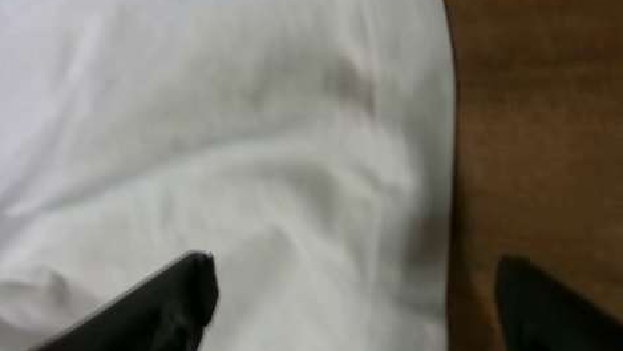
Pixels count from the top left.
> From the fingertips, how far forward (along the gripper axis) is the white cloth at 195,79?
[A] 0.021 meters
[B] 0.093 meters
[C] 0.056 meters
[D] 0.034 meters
[B] 0.093 meters
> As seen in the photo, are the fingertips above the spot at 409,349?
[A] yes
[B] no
[A] yes
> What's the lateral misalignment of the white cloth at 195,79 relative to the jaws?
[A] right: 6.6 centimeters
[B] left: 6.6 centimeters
[B] left: 6.6 centimeters
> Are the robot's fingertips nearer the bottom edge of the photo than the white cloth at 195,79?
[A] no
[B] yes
[B] yes
